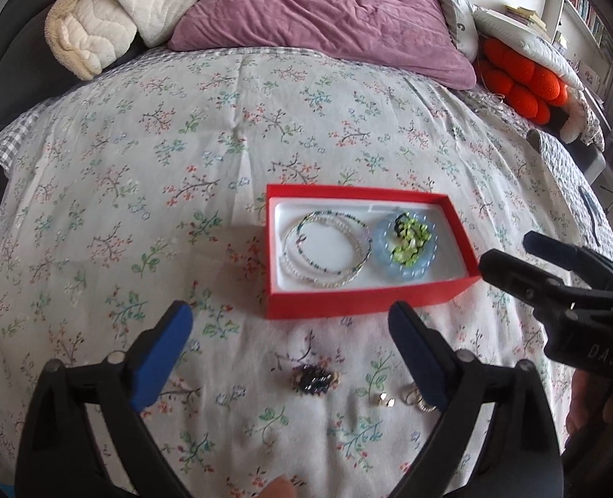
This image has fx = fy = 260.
Looking at this photo, what's the depth of the floral bed at (x=155, y=160)? Answer in centimetres.
~25 centimeters.
What's the 3D distance the surface at (x=71, y=188) to the floral bed at (x=155, y=160)? Answer in centimetres.
~14 centimeters.
Measure the straight-line distance from the surface at (x=314, y=438) to the surface at (x=165, y=202). Answer in centimetres.
~25 centimeters.
Depth check: is the surface at (x=498, y=210) in front of the surface at (x=71, y=188) from the camera's point of view?
No.
Distance of the surface at (x=345, y=172) from the lens? Answer in centimetres.
~28 centimeters.
Is the distance from the camera to the surface at (x=255, y=90) smaller than the distance from the camera to the surface at (x=314, y=438)?
No.
What depth would a depth sensor at the camera report for the surface at (x=451, y=257)? Answer in centimetres.
~21 centimeters.
